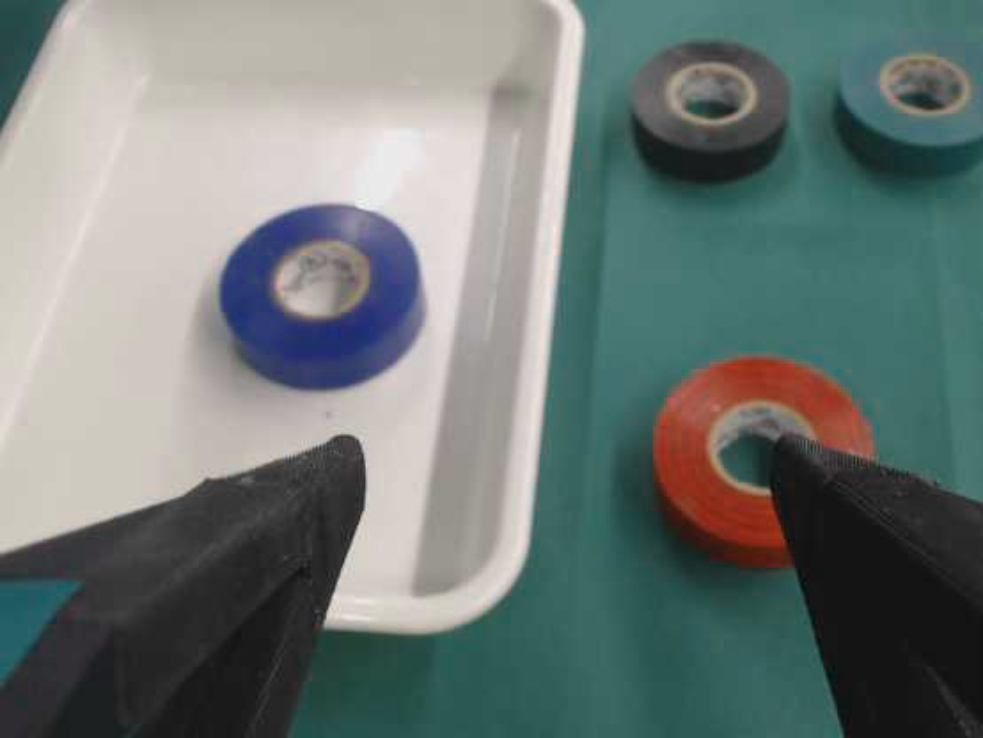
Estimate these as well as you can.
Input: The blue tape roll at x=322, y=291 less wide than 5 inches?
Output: Yep
